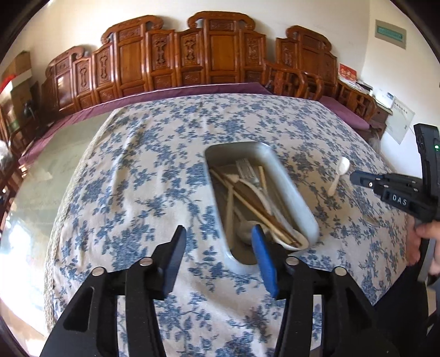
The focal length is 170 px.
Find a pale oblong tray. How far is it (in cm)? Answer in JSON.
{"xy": [289, 190], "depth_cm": 24.8}
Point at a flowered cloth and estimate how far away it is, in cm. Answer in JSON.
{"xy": [137, 170], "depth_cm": 32.3}
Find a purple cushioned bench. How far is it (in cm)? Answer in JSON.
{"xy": [343, 110], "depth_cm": 96.4}
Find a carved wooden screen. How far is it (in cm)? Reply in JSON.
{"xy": [192, 55], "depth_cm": 96.5}
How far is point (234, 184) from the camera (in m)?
0.276
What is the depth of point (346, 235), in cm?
23.2
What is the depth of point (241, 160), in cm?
31.9
